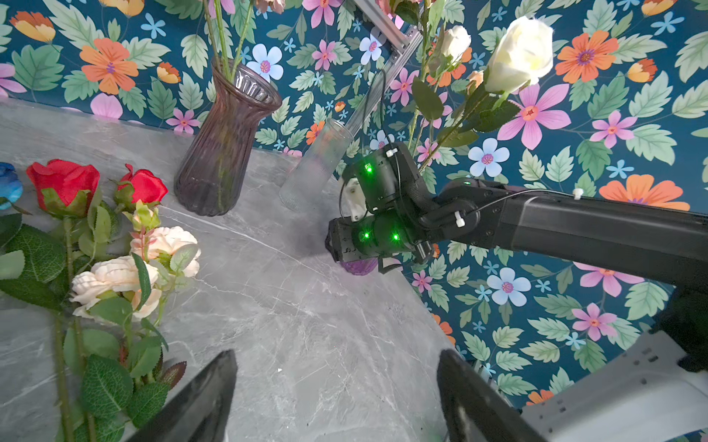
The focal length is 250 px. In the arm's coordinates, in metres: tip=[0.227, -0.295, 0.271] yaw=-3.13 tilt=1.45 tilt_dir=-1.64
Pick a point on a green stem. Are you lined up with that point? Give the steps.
Green stem: at (67, 424)
Where the gripper would land if it went straight down: below the picture
Offset right in the picture ≈ -0.100 m
Offset up in the picture ≈ 0.033 m
Picture right, in the arm's axes = (cos(yaw), sin(yaw)) = (cos(-3.13), sin(-3.13)) = (-1.000, -0.012)
Picture up, in the arm's axes = (-sin(yaw), cos(yaw)) = (0.012, -1.000)
Move = offset right × picture right + offset up × picture up = -0.100 × (-1.000, -0.012) + 0.033 × (0.012, -1.000) = (0.100, -0.032) m
Goal = tip + move = (0.227, -0.295) + (0.100, -0.032) = (0.327, -0.327) m
Length of the move = √(0.100² + (-0.032)²) = 0.105 m
Lined up (within 0.02 m)? 0.105 ≥ 0.02, so no
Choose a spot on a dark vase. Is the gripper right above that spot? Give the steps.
Dark vase: at (212, 169)
Where the gripper would land if it went straight down: below the picture
Offset right in the picture ≈ -0.123 m
Offset up in the picture ≈ 0.303 m
Picture right, in the arm's axes = (cos(yaw), sin(yaw)) = (cos(-3.13), sin(-3.13)) = (-1.000, -0.012)
Picture up, in the arm's axes = (-sin(yaw), cos(yaw)) = (0.012, -1.000)
Move = offset right × picture right + offset up × picture up = -0.123 × (-1.000, -0.012) + 0.303 × (0.012, -1.000) = (0.127, -0.302) m
Goal = tip + move = (0.227, -0.295) + (0.127, -0.302) = (0.354, -0.597) m
Length of the move = √(0.127² + (-0.302)²) = 0.328 m
Lined up (within 0.02 m)? 0.328 ≥ 0.02, so no
